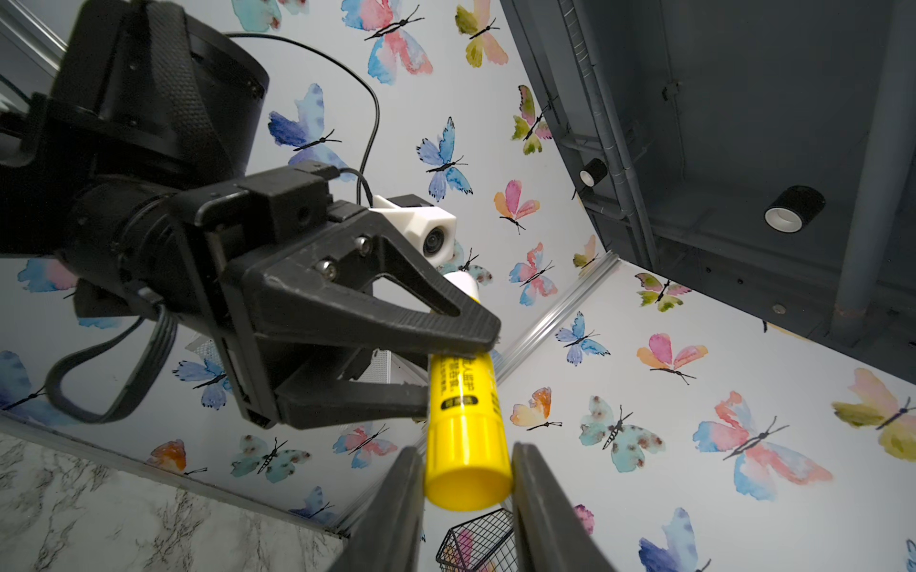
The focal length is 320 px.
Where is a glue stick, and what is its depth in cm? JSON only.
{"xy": [469, 469], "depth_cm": 7.7}
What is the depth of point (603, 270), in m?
0.849
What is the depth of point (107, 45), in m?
0.118
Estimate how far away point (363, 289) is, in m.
0.124
